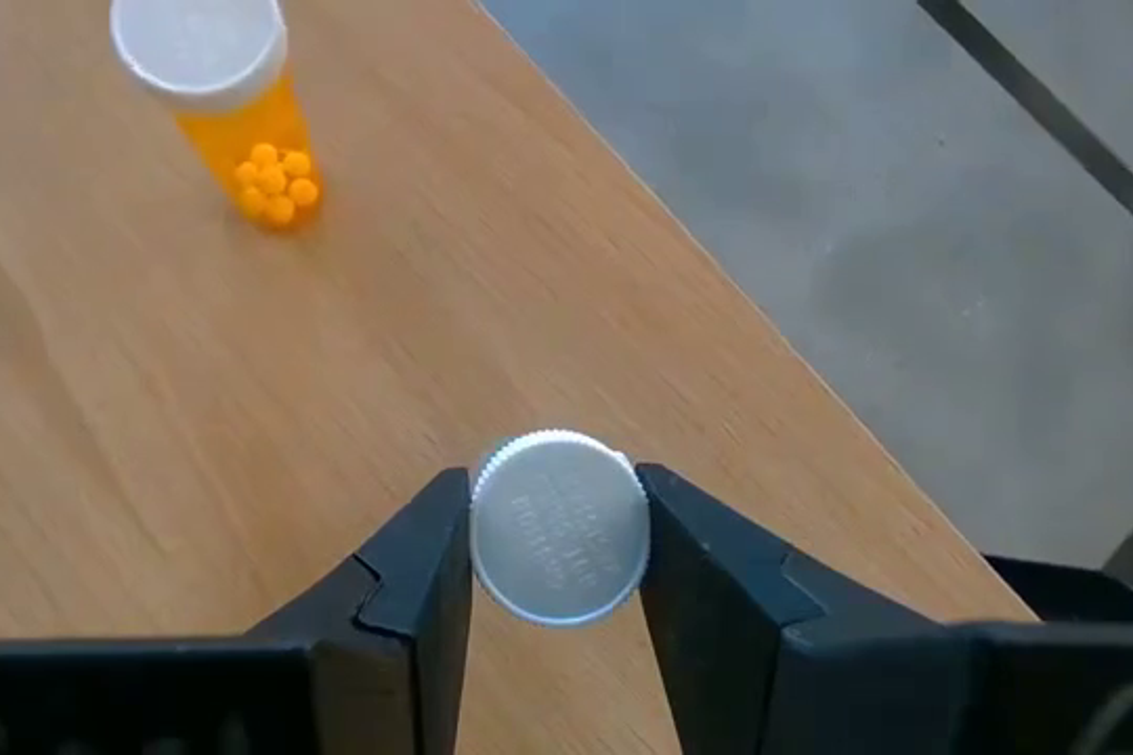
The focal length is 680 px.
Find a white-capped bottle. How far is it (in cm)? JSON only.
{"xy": [557, 523], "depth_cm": 9.4}
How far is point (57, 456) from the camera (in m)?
0.152
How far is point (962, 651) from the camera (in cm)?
4.1
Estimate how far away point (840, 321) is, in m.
1.243
